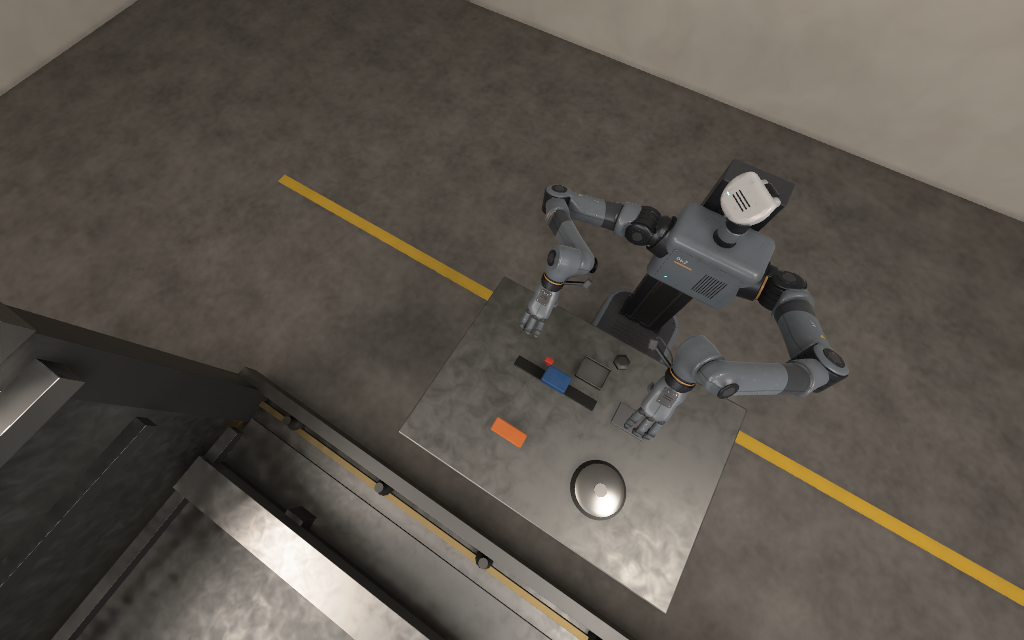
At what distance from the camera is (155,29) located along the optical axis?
3244 millimetres

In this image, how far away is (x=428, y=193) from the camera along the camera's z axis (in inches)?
103.51

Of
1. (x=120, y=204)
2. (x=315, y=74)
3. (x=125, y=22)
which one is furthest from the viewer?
(x=125, y=22)

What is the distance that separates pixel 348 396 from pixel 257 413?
1.532 ft

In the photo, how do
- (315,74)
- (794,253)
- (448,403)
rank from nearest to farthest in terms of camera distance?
1. (448,403)
2. (794,253)
3. (315,74)

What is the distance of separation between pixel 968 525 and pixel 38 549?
3948 millimetres

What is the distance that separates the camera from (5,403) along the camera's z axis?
1.045m

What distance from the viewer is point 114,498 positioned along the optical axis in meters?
1.606

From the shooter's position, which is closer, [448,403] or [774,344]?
[448,403]

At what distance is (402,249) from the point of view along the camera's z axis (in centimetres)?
247.0

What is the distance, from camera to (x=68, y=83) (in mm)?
3034

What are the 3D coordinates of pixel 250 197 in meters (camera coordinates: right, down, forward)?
(-1.827, -0.856, 2.635)

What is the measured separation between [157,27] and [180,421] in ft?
12.153

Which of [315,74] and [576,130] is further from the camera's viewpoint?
[315,74]

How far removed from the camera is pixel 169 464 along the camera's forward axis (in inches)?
69.81

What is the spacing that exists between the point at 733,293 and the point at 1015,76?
2480 millimetres

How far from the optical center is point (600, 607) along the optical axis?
5.908 ft

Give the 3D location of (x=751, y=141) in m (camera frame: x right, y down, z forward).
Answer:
(1.749, -1.304, 2.754)

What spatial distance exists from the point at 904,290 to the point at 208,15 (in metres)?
5.744

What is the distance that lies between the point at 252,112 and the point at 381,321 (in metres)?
2.094

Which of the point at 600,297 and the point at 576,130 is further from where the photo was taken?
the point at 576,130

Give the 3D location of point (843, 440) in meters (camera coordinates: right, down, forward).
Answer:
(1.798, 0.654, 2.045)

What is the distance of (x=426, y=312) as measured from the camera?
2.326 meters
